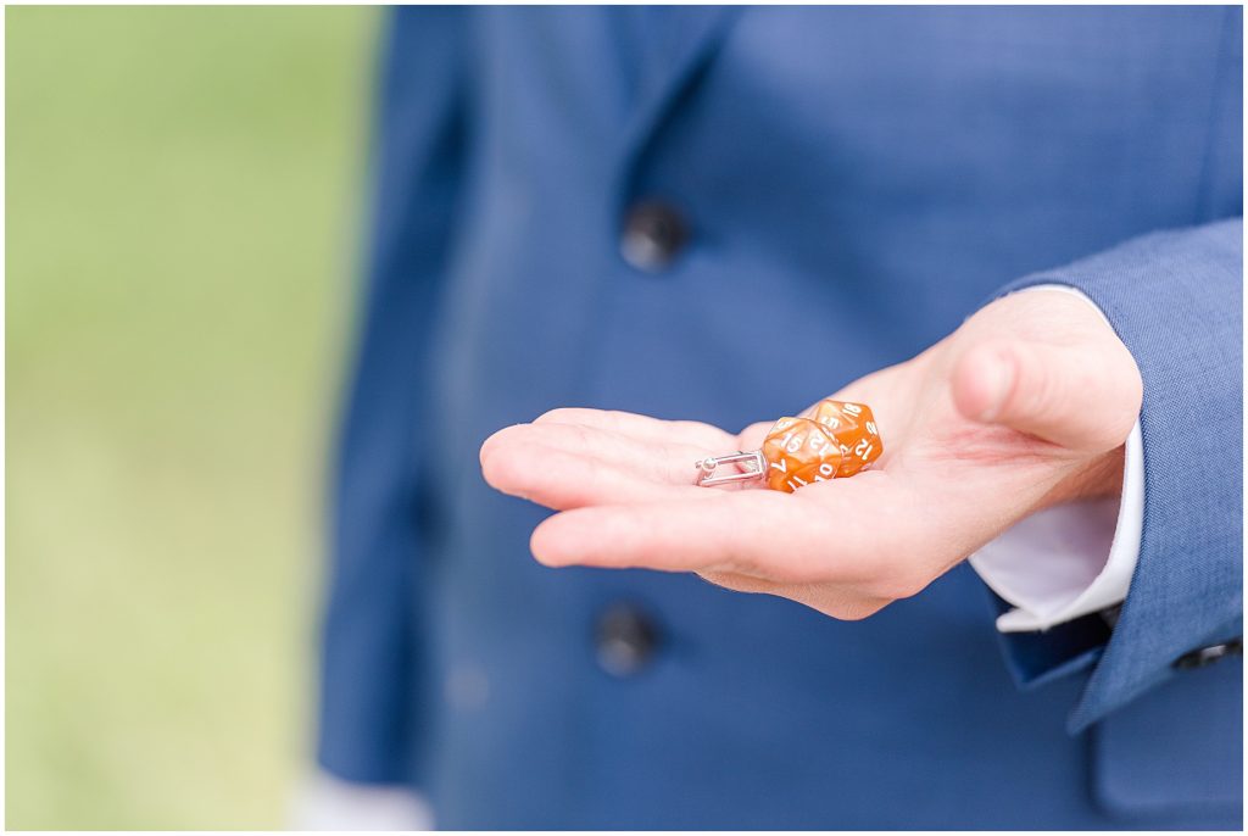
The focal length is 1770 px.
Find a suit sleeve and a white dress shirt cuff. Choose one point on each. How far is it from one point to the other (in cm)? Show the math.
Suit sleeve: at (393, 412), depth ≈ 68.4 cm
White dress shirt cuff: at (1068, 550), depth ≈ 45.0 cm
Offset across the image ≈ 20.6 cm
Depth offset = 68.4 − 45.0 = 23.4 cm
Straight-line distance = √(offset across the image² + depth offset²) = √(20.6² + 23.4²) = 31.2 cm
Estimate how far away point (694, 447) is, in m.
0.422
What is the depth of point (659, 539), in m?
0.363
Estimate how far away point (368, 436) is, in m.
0.687
